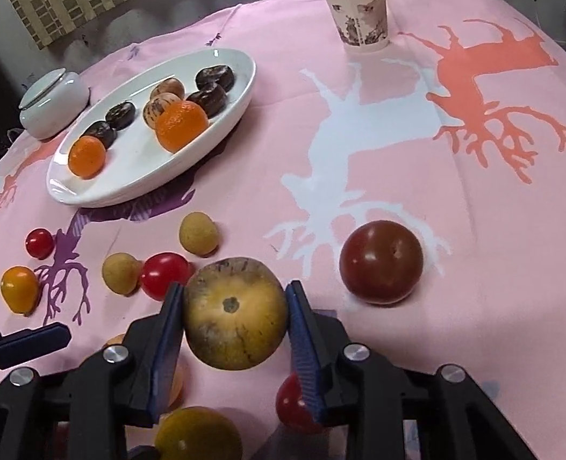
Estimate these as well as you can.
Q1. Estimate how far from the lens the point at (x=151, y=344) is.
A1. 3.3 in

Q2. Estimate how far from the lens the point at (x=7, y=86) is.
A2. 41.1 in

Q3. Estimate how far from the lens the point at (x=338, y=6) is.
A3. 10.5 in

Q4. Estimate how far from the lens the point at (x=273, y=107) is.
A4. 11.4 in

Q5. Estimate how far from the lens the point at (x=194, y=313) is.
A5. 4.2 in

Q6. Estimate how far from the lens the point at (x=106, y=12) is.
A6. 34.0 in

